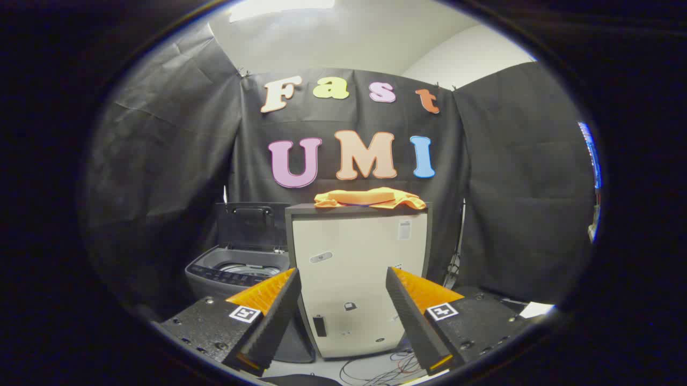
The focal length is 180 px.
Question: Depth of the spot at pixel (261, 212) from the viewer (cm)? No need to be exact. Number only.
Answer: 64

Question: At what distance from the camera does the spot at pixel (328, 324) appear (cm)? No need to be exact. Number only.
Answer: 43

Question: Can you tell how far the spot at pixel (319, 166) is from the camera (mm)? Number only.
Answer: 904

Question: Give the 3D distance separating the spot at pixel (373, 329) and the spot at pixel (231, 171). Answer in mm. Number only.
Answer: 1085

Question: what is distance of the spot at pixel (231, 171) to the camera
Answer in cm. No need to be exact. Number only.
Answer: 81

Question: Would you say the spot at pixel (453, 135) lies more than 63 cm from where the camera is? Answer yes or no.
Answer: Yes.

